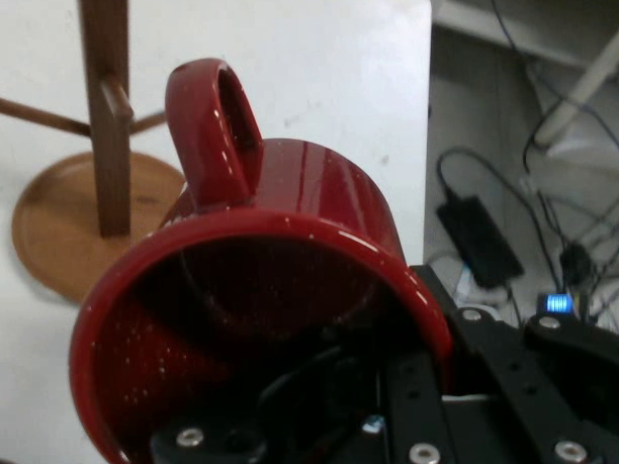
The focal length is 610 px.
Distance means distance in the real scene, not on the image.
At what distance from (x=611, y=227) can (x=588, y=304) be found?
219 mm

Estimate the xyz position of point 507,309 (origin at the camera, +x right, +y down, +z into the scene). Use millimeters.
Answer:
(396, 156, 1234)

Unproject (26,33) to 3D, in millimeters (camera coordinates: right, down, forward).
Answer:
(-271, -190, 590)

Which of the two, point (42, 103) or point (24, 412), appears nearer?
point (24, 412)

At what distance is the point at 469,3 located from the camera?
1316mm

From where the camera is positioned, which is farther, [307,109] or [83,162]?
[307,109]

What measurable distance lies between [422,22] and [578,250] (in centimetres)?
79.9

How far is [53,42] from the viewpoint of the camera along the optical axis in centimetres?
59.2

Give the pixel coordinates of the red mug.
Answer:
(277, 288)

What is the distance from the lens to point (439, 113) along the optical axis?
1428 millimetres

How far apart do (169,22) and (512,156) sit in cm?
99.0

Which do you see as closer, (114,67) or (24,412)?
(114,67)

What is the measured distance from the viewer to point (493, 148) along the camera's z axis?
1.415m

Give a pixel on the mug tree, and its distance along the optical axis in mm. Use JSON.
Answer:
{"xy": [104, 138], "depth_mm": 382}

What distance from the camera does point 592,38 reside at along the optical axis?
4.465ft

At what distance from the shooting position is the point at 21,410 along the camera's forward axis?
0.432m

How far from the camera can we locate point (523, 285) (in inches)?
49.39

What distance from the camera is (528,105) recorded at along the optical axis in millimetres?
1512

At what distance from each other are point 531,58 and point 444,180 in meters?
0.455
